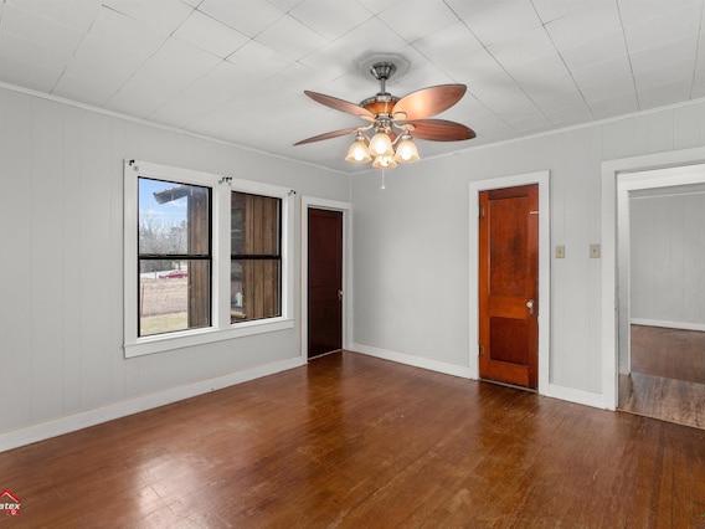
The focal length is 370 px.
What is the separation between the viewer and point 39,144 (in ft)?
9.85

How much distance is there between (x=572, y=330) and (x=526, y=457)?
63.8 inches

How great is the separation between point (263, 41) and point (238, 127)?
1614 millimetres

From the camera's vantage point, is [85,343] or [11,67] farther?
[85,343]

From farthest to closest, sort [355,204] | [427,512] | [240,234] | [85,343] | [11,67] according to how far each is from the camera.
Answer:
1. [355,204]
2. [240,234]
3. [85,343]
4. [11,67]
5. [427,512]

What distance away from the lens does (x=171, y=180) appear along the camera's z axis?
383cm

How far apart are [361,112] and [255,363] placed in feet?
10.8

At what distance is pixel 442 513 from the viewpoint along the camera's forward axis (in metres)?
2.12

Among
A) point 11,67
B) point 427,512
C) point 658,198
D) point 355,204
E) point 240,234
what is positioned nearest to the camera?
point 427,512

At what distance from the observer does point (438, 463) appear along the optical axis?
264cm

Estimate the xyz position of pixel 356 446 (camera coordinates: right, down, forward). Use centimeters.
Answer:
(3, 142, 288)

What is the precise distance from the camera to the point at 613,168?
3.50 meters

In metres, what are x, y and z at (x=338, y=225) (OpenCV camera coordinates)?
(-0.22, -0.60, 5.70)

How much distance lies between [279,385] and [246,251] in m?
1.67

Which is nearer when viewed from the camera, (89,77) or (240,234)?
(89,77)

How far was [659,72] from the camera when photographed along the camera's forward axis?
2632 mm

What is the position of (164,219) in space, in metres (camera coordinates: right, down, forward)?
(-1.97, -0.47, 3.89)

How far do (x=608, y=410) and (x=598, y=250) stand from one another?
60.4 inches

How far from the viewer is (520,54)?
2374 millimetres

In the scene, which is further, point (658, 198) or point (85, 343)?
point (658, 198)

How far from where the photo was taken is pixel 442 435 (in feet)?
10.0

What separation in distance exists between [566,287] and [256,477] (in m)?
3.36

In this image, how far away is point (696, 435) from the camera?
9.88 ft
